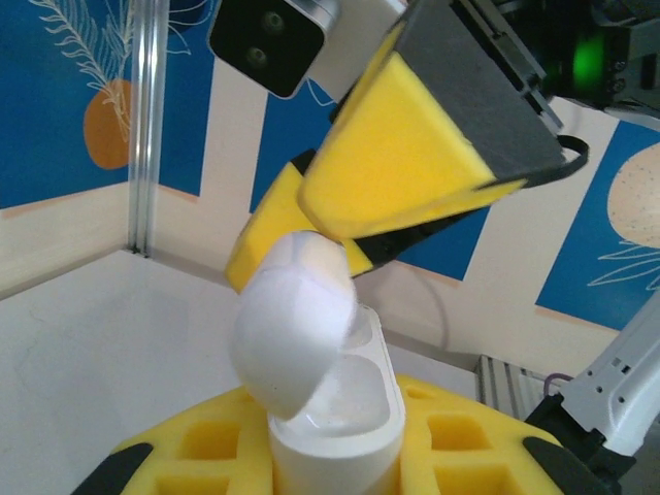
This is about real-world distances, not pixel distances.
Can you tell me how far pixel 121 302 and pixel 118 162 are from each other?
0.280 metres

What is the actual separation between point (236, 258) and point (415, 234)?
0.079 meters

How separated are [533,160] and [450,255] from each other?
24.65 inches

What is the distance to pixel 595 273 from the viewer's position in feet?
2.091

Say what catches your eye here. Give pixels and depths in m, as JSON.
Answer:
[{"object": "white case", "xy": [335, 433], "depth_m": 0.058}]

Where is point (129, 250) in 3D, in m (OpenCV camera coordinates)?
(-0.425, 0.006, 0.852)

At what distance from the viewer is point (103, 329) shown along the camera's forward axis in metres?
0.576

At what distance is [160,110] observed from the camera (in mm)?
767

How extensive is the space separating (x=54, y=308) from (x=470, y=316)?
26.34 inches

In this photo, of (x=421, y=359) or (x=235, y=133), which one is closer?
(x=421, y=359)

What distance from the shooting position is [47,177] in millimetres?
624

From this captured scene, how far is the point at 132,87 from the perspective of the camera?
0.730 meters

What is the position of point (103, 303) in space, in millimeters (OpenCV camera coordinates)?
(-356, 89, 631)

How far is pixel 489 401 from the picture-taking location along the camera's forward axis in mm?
616

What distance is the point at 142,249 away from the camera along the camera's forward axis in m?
0.853

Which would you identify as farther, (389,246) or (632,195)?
(632,195)

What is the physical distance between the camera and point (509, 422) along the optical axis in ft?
0.223
